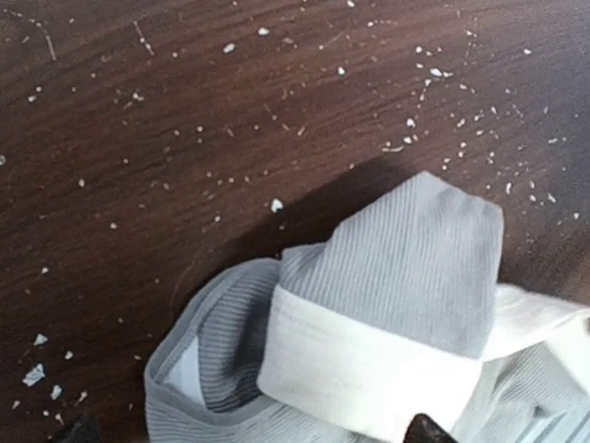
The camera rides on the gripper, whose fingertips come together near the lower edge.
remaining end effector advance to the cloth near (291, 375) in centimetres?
3.4 centimeters
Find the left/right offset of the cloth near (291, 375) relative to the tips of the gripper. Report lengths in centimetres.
Right 1.3 centimeters
